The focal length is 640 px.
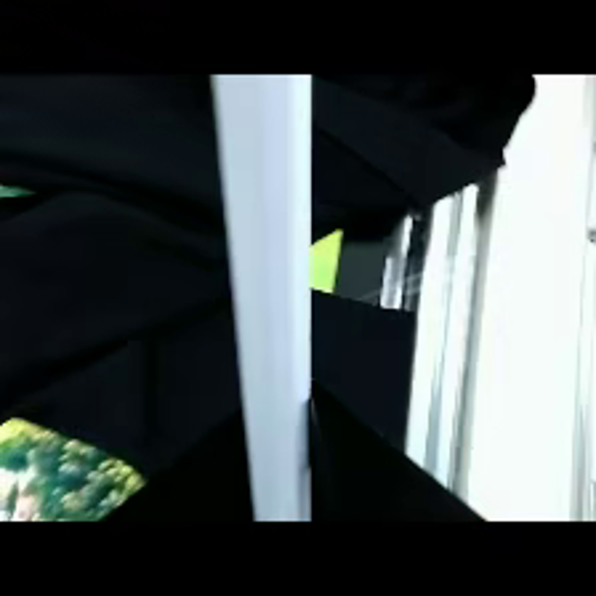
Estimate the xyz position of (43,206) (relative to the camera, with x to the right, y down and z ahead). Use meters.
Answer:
(-0.132, -0.058, 0.361)

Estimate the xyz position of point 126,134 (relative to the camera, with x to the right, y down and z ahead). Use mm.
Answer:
(-88, -102, 373)

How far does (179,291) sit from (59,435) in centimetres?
10.3

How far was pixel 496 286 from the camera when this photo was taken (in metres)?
0.432

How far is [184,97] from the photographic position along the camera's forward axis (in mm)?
385

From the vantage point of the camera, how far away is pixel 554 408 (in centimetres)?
42.6

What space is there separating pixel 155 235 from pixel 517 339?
0.810 feet

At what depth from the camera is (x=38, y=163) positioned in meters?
0.361

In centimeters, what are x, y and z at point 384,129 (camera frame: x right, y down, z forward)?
(6.8, -11.5, 40.9)

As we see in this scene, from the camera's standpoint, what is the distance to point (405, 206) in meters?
0.424

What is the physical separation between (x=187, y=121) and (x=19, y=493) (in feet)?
0.757

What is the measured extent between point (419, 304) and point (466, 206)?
79mm

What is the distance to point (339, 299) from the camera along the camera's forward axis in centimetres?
40.8

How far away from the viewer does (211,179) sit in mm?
379

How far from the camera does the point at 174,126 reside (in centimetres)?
38.0

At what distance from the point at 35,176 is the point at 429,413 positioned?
27.8cm

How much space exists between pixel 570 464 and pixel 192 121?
32.8 cm

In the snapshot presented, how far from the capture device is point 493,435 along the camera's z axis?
0.415 metres
